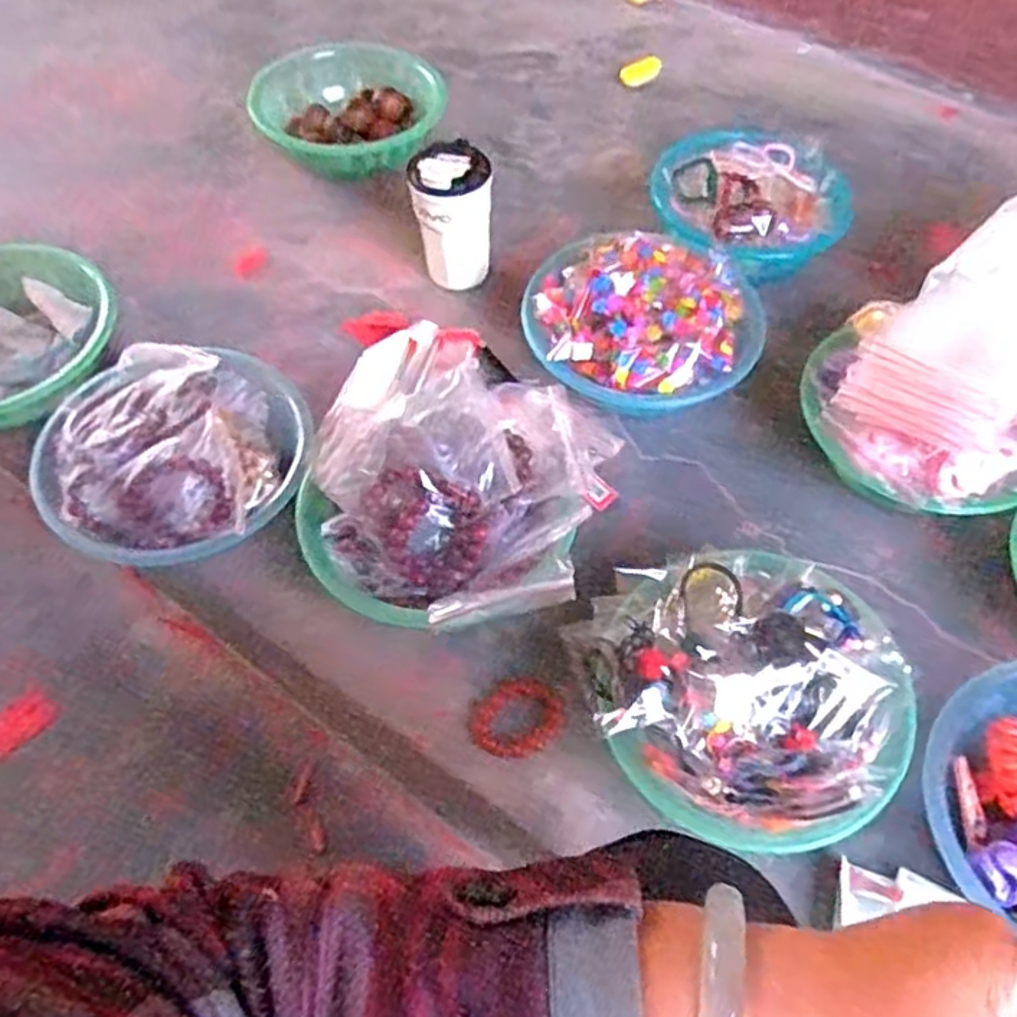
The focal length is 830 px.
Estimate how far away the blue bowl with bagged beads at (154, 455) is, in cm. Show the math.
Edges: (31, 452), (309, 450)
Physical span ~ 25.2 cm
Span in the image = sqrt((309 - 31)**2 + (452 - 450)**2) = 278 px
Distance from the camera = focal length * physical span / span in the image = 830 * 25.2 / 278 = 75.2 cm
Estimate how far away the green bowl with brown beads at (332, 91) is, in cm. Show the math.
Edges: (245, 105), (447, 105)
Physical span ~ 25.5 cm
Span in the image = 447 - 245 = 202 px
Distance from the camera = focal length * physical span / span in the image = 830 * 25.5 / 202 = 104.8 cm
